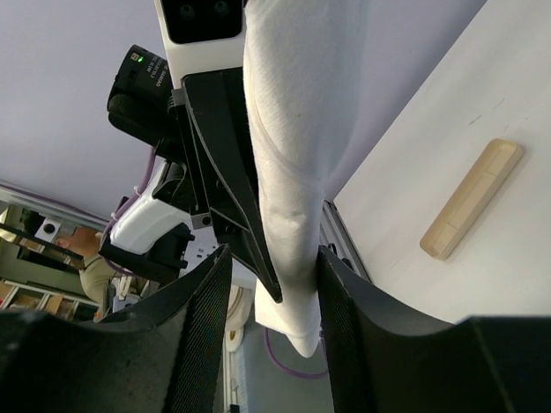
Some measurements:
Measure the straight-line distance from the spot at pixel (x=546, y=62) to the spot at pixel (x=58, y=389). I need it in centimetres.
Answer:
67.0 cm
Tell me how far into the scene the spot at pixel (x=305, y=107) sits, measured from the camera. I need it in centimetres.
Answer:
8.5 cm
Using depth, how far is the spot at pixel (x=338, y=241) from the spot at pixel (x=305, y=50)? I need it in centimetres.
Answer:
73.0 cm
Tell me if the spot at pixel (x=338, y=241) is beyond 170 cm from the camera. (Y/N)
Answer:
N
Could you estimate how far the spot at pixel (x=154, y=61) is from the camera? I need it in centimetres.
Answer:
25.7 cm
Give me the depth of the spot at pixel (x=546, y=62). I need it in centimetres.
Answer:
50.1 cm
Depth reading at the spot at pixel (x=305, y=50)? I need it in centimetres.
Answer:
7.5 cm
